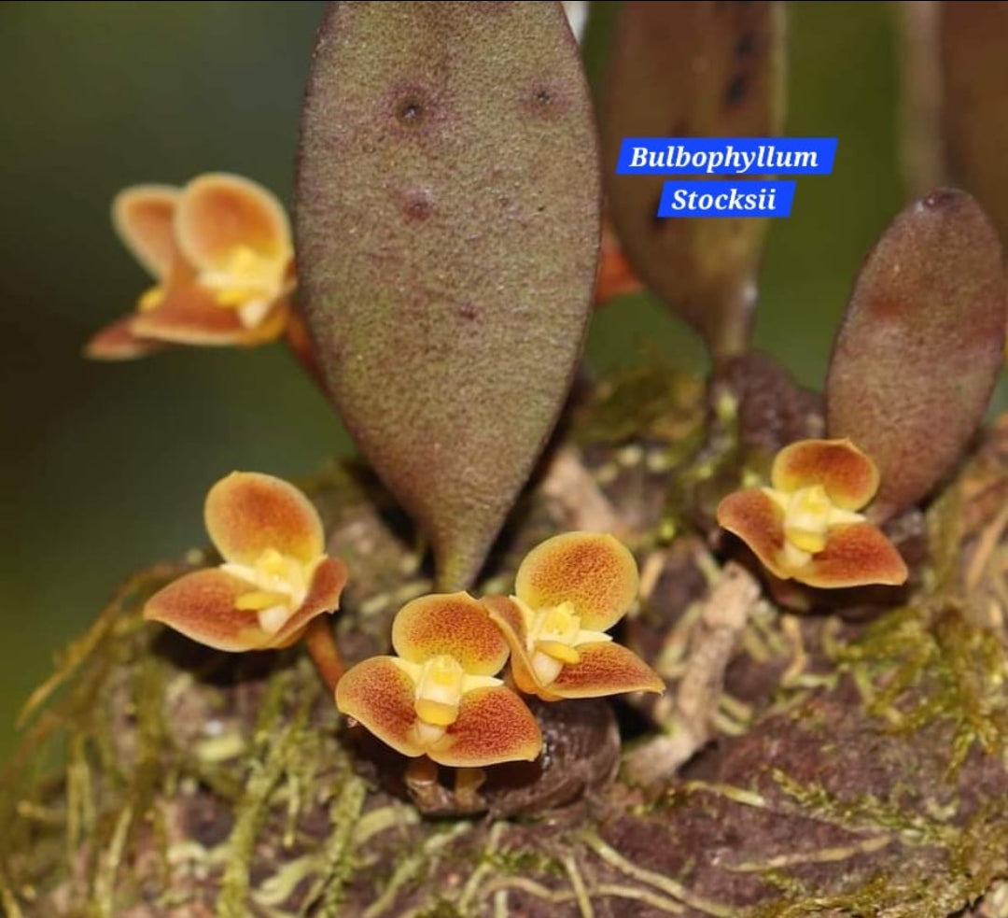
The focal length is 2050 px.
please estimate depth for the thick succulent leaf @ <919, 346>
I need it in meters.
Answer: around 0.143 m
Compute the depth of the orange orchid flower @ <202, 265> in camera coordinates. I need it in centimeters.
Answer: around 17.1 cm
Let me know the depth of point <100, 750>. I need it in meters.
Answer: around 0.164 m
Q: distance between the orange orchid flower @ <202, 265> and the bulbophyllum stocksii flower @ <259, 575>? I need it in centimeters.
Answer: around 3.7 cm
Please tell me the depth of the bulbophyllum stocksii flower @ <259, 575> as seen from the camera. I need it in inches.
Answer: around 5.7 in
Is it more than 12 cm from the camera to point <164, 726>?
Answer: yes
